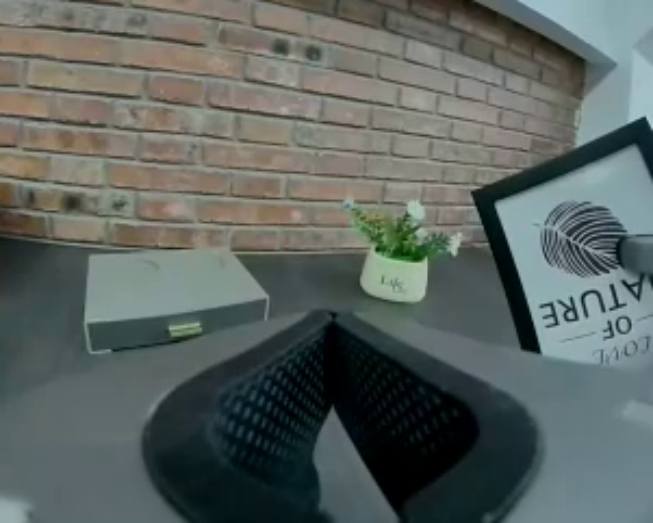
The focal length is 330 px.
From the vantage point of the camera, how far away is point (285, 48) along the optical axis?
1.779 feet

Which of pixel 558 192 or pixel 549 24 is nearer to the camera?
pixel 558 192

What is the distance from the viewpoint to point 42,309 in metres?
0.39

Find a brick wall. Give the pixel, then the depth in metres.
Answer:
(172,79), 0.501 metres

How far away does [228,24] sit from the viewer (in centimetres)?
48.7

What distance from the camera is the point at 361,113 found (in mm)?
655

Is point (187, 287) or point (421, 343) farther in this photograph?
point (187, 287)

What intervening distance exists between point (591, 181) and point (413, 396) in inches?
9.11

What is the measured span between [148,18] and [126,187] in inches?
12.68

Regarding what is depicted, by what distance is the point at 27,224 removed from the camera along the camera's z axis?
0.52 metres

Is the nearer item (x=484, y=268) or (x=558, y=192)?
(x=558, y=192)

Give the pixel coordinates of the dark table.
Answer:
(20,274)

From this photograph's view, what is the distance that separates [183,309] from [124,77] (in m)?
0.43

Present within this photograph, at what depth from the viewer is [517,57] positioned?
0.74 m

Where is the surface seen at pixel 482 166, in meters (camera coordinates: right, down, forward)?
(0.441, -0.248, 0.840)

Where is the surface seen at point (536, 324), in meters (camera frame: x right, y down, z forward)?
(0.169, 0.060, 0.252)

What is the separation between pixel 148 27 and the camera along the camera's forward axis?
0.44 m

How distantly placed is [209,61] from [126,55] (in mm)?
155

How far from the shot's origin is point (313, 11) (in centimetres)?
52.4
